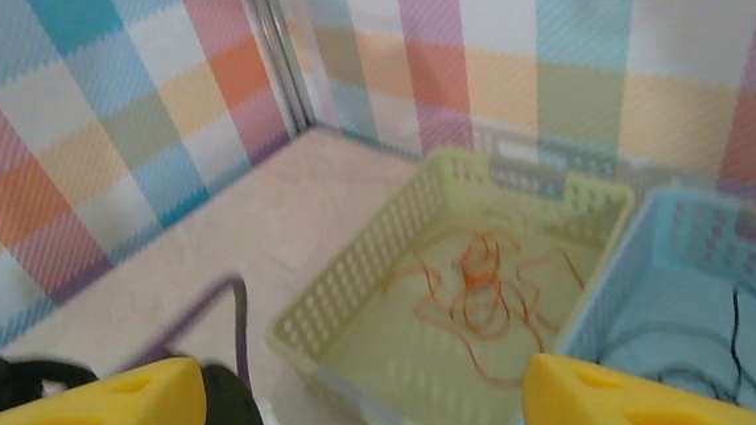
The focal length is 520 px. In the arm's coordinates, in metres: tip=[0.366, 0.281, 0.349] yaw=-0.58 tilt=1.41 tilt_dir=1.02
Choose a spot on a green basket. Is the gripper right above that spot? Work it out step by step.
Green basket: at (352, 334)
Going straight down, the gripper lands: below the picture
Gap right in the picture ≈ -0.070 m
Gap up in the picture ≈ 0.275 m
Picture right, in the arm's axes = (cos(yaw), sin(yaw)) = (cos(-0.58), sin(-0.58)) = (0.836, -0.548)
Picture up, in the arm's axes = (-sin(yaw), cos(yaw)) = (0.548, 0.836)
Move = gap right × picture right + gap up × picture up = -0.070 × (0.836, -0.548) + 0.275 × (0.548, 0.836) = (0.092, 0.268) m
Target = tip + move = (0.366, 0.281) + (0.092, 0.268) = (0.458, 0.549) m
Length of the move = √(0.092² + 0.268²) = 0.283 m
Lined up (within 0.02 m)? 0.283 ≥ 0.02, so no
